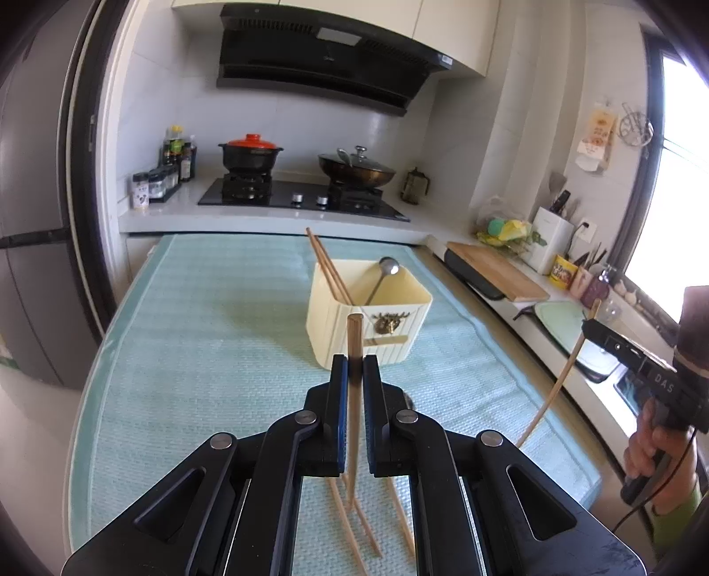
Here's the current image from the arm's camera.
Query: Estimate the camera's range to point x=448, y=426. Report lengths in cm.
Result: 34.7 cm
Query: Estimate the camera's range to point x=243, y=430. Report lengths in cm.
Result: 28.3 cm
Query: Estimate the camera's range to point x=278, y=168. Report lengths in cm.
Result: 115.4 cm
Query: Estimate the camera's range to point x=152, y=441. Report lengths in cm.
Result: 22.5 cm
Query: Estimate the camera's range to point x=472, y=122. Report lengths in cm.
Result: 92.3 cm
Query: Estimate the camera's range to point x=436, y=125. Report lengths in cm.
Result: 114.7 cm
